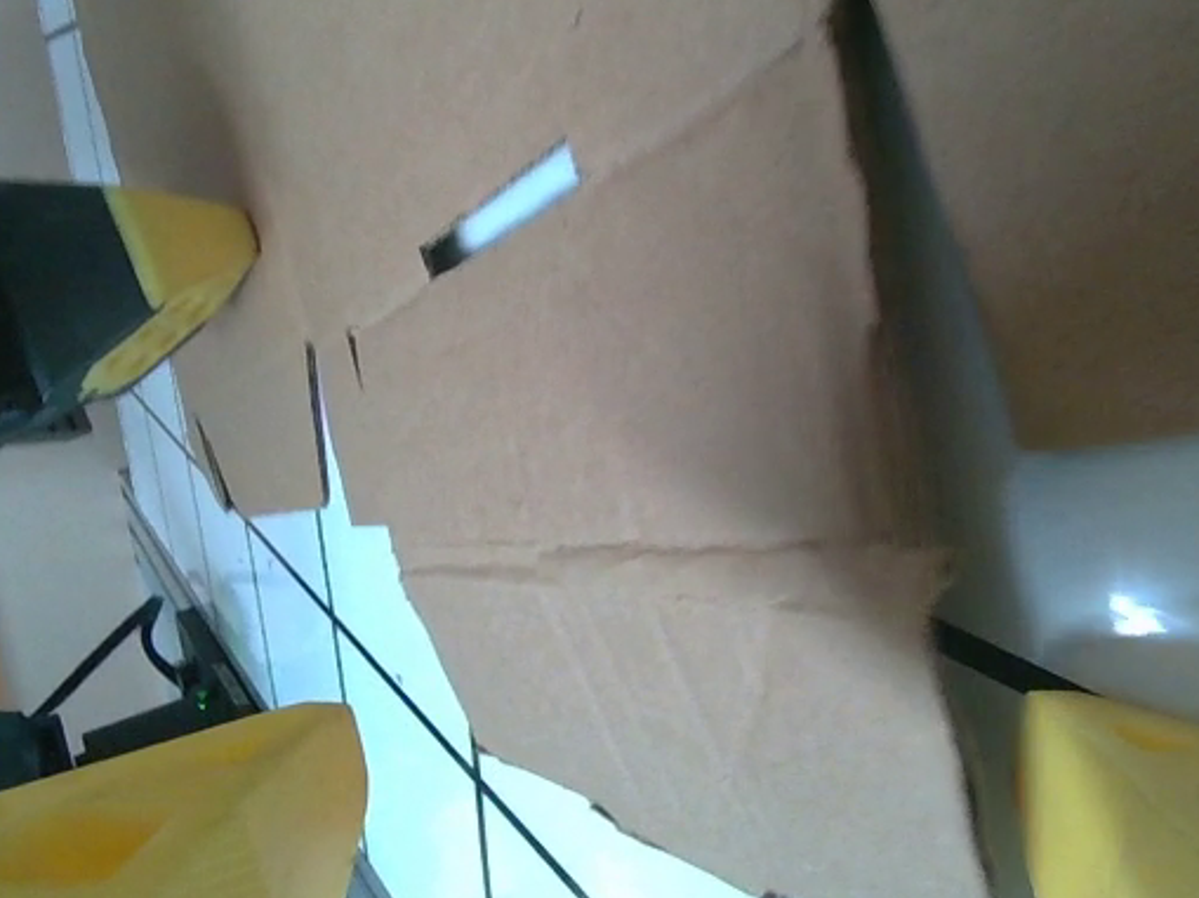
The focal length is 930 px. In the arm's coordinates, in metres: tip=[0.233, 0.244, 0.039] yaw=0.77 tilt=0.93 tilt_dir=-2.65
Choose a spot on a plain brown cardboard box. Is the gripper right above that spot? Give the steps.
Plain brown cardboard box: at (611, 446)
Going straight down, the gripper lands at: (847, 669)
Gap right in the picture ≈ -0.048 m
Gap up in the picture ≈ 0.016 m
Picture right, in the arm's axes = (cos(yaw), sin(yaw)) = (cos(0.77), sin(0.77)) = (0.718, 0.696)
Picture up, in the arm's axes = (-sin(yaw), cos(yaw)) = (-0.696, 0.718)
Move = gap right × picture right + gap up × picture up = -0.048 × (0.718, 0.696) + 0.016 × (-0.696, 0.718) = (-0.046, -0.022) m
Goal = tip + move = (0.233, 0.244) + (-0.046, -0.022) = (0.187, 0.222) m
Distance to move = √((-0.046)² + (-0.022)²) = 0.051 m
Lined up (within 0.02 m)? 0.051 ≥ 0.02, so no
